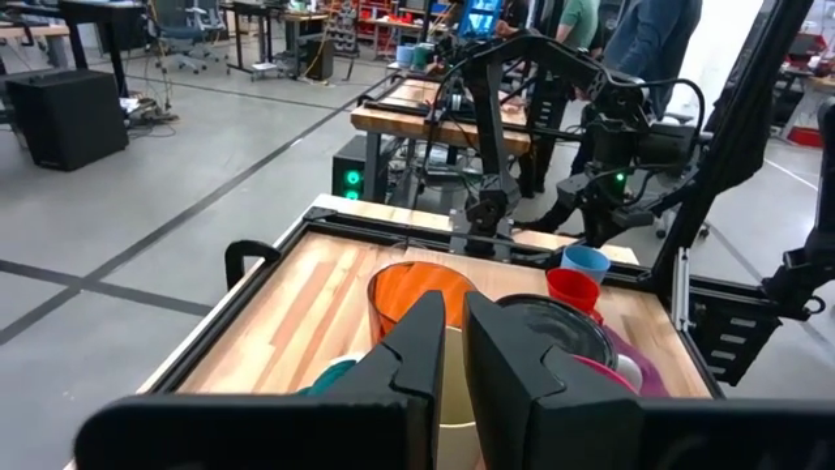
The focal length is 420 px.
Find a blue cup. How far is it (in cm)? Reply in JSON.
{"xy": [583, 260], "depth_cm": 75.1}
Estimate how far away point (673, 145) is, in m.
0.631
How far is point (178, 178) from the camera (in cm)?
297.6
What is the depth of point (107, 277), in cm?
199.5
